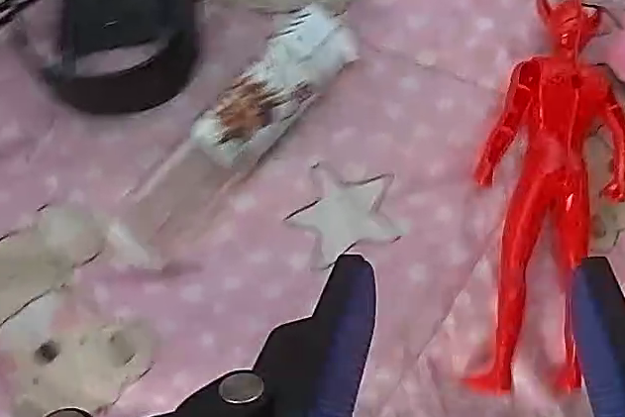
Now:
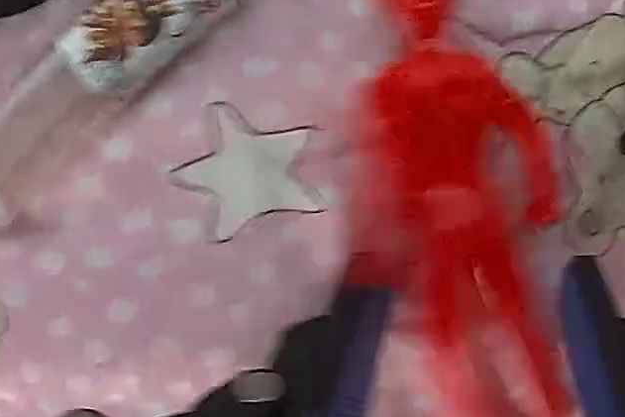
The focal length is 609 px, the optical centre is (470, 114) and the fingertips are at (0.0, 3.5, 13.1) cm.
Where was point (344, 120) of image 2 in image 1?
[411, 168]
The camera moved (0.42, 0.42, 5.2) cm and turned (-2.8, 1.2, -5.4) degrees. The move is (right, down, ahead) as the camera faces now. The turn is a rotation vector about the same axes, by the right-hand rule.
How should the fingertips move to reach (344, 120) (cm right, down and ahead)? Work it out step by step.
Same point in image 1: (411, 168)
Lens distortion: small
With the camera's turn undone = (411, 168) rotated by (2.8, -1.2, 5.4) degrees = (395, 132)
Shift in x = 395 − 344 = 51 px
Pixels from centre = 395 − 470 = -75 px
Depth = (focal length × move right − pixels from centre × move ahead) / shift = (609 × 0.42 − (-75) × 5.2) / 51 = (255.78 − (-390)) / 51 = 645.78 / 51 = 12.7 cm
Right of the camera = (x − centre x) × depth / focal length = (344 − 470) × 12.7 / 609 = -2.6 cm
Down from the camera = (y − centre y) × depth / focal length = (120 − 114) × 12.7 / 609 = 0.1 cm
From the fingertips = (right, down, depth) − fingertips = (-2.6, 0.1, 12.7) − (0.0, 3.5, 13.1) = (-2.6, -3.4, -0.4) cm
If I closed now, would that point be between the fingertips? no
